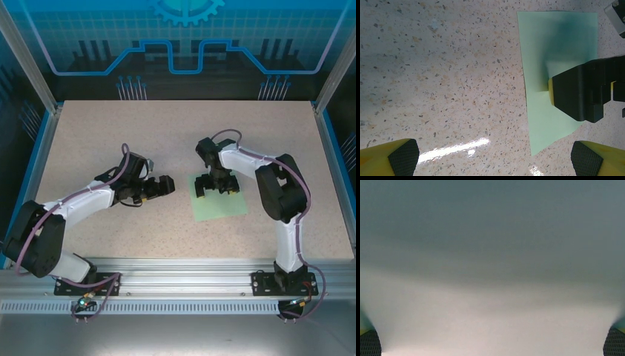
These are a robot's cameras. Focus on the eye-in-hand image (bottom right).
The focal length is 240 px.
lateral and vertical end effector move to the paper at (487, 310) ... 2 mm to the left; 16 mm up
